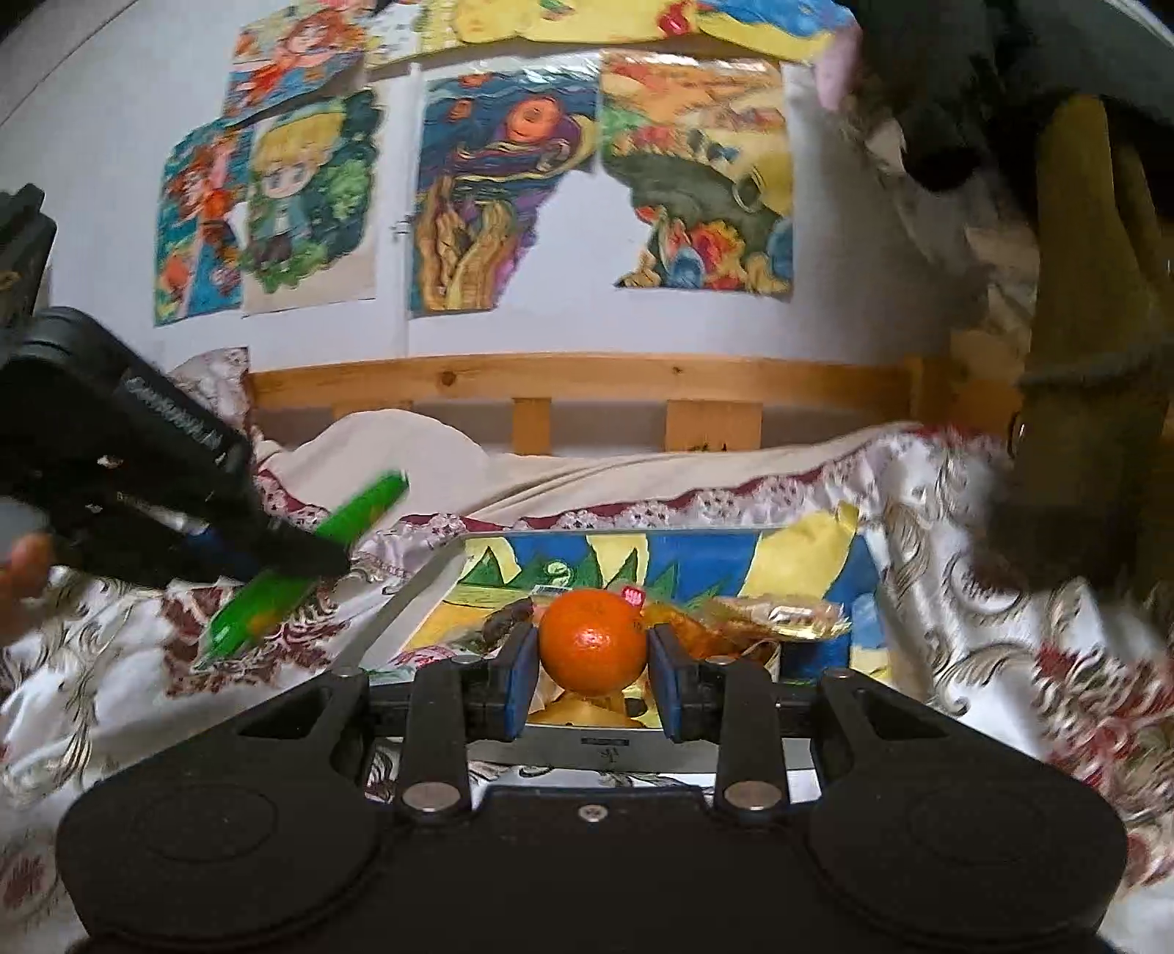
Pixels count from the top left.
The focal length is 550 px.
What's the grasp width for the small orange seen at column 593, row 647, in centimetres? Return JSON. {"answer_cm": 2.6}
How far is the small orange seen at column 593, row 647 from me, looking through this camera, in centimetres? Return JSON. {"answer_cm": 12.7}
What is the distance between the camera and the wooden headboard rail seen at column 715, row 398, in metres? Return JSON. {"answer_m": 0.631}
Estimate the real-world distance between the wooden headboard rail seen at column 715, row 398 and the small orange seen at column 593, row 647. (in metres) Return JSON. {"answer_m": 0.548}
